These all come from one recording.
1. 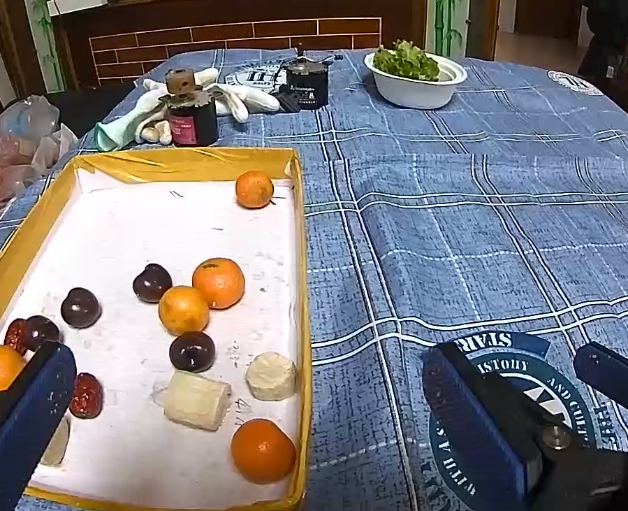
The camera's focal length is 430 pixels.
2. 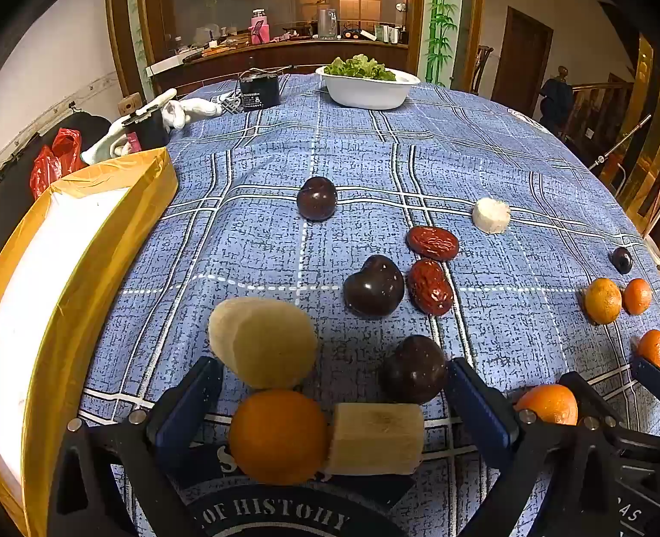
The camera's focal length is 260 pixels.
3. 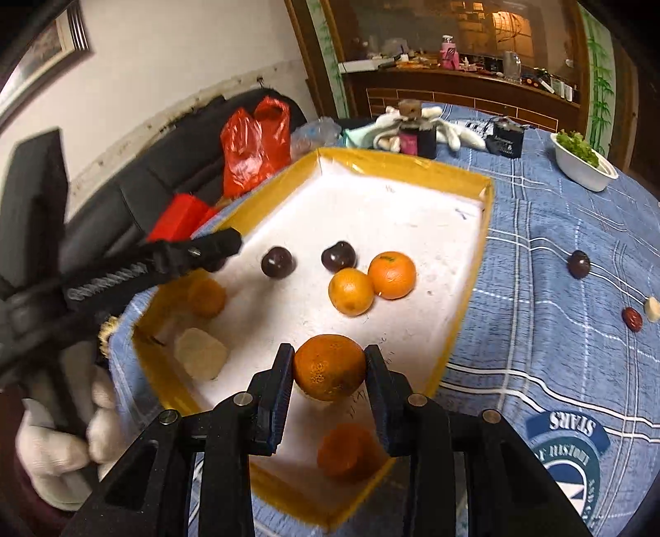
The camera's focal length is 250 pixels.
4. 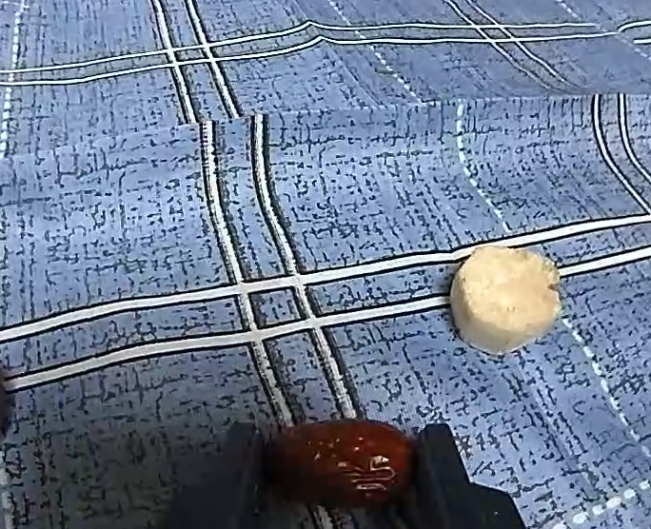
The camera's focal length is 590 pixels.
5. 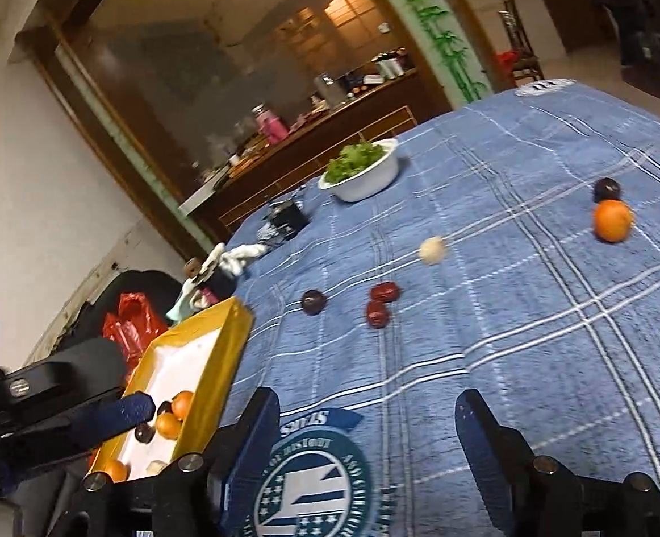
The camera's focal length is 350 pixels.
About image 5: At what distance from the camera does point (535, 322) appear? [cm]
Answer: around 20.5 centimeters
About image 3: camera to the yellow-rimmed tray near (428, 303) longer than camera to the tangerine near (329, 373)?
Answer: yes
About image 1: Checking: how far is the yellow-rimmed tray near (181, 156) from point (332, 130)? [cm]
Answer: around 18.8 centimeters
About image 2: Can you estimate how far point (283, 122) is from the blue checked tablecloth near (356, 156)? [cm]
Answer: around 12.7 centimeters
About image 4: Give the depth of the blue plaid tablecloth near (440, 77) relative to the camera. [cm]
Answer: around 23.5 centimeters
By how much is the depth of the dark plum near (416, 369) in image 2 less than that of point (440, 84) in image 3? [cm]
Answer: 67.5 centimeters
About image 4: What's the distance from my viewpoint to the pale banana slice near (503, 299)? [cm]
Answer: around 14.4 centimeters
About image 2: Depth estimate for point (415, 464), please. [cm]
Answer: around 6.5 centimeters
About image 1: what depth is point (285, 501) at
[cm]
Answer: around 16.4 centimeters
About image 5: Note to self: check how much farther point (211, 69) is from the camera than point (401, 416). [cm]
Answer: around 110.5 centimeters
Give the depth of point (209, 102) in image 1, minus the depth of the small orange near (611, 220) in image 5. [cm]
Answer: 25.7 centimeters
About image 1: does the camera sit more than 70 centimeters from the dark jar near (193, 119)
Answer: no
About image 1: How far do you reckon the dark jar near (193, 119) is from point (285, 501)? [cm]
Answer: around 40.3 centimeters
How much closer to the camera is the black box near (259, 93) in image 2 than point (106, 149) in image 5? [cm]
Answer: 119.6 centimeters
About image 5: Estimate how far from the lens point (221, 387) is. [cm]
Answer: around 35.9 centimeters
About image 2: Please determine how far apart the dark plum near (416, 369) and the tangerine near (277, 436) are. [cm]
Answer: around 5.4 centimeters
